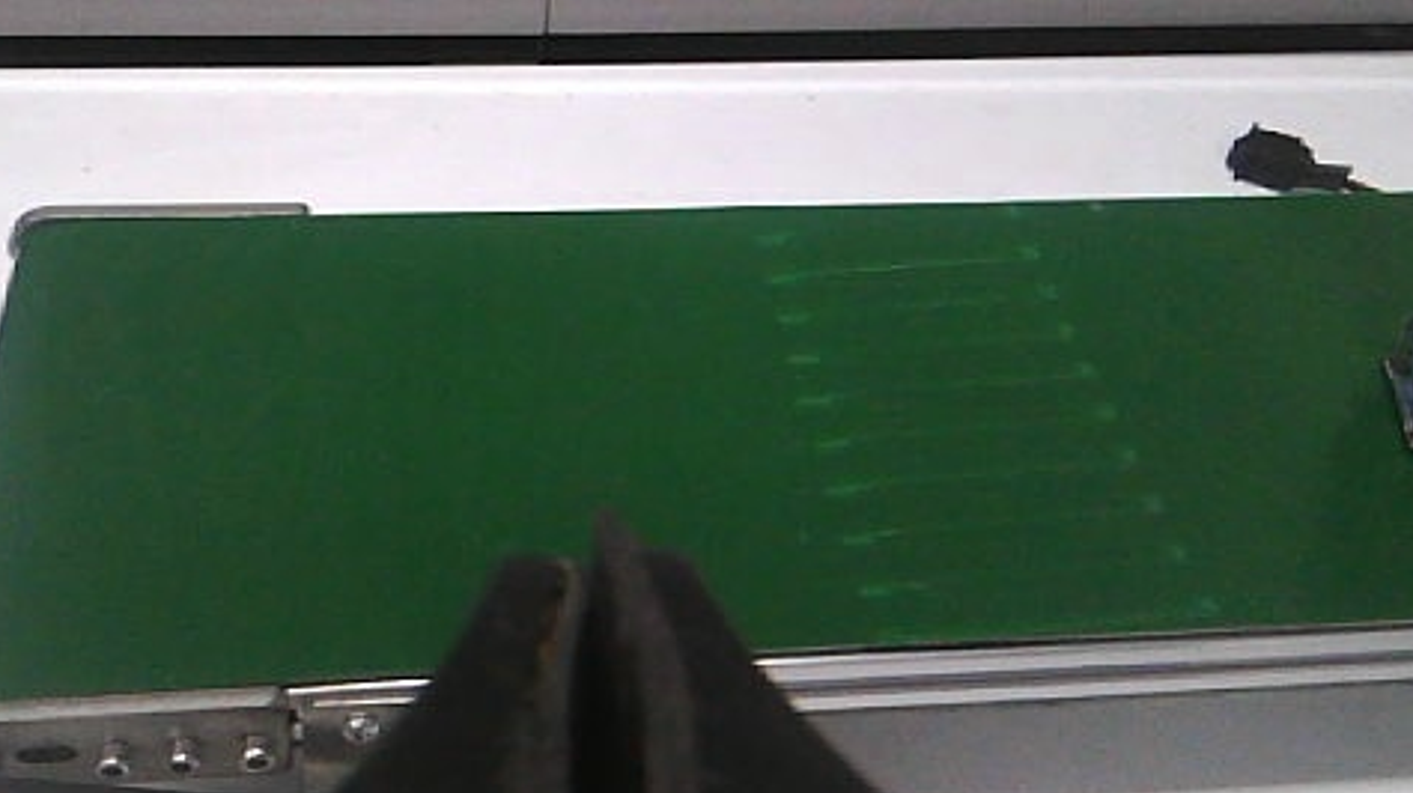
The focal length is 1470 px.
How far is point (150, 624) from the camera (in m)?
0.32
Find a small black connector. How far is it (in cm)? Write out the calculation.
Position in the image: (1268, 156)
Edge pixels: (1232, 150), (1362, 182)
Span in pixels = √((1362 − 1232)² + (182 − 150)²) = 134 px
Real span ≈ 5.0 cm
Depth = focal length × real span / span in pixels = 1470 × 5.0 / 134 = 54.9 cm
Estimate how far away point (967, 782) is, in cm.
37.0
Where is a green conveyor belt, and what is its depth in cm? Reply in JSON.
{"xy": [266, 439], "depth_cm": 35.5}
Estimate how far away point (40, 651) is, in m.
0.31
